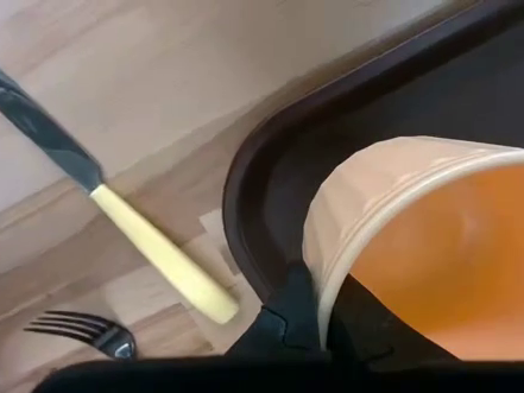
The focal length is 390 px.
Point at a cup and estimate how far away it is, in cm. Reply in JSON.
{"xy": [502, 239], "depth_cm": 15.0}
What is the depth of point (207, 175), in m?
0.219
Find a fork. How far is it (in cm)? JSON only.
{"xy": [84, 327], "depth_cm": 24.9}
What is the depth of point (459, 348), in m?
0.139
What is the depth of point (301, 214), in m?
0.227
